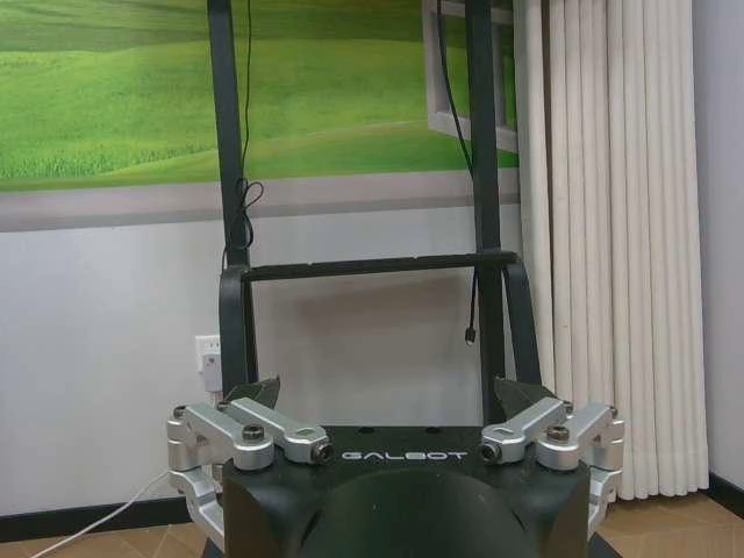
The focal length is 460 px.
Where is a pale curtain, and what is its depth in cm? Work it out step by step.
Pixel: (610, 233)
Opposite edges: (525, 252), (698, 245)
Size in the image = √((698 - 525)² + (252 - 245)²) = 173 px
Physical size ≈ 37.3 cm
Distance from the camera = focal length × physical size / size in the image = 460 × 37.3 / 173 = 99.2 cm
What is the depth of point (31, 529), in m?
1.00
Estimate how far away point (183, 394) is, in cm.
102.0
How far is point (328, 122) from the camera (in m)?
1.01
